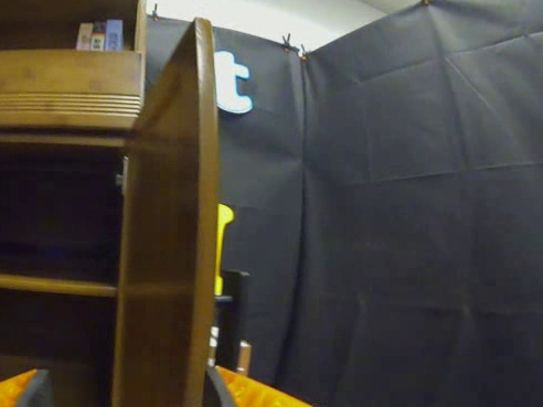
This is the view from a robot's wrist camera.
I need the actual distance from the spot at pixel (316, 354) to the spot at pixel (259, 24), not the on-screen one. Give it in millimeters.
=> Around 1528 millimeters, point to point.
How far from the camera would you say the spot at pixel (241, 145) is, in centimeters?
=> Depth: 118.4 centimeters.
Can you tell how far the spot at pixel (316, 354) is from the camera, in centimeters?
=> Roughly 107.0 centimeters.
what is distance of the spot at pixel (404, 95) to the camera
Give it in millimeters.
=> That's 1002 millimeters.
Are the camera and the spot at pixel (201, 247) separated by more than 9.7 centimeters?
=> Yes
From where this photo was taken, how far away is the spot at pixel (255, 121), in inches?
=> Depth: 48.4 inches.
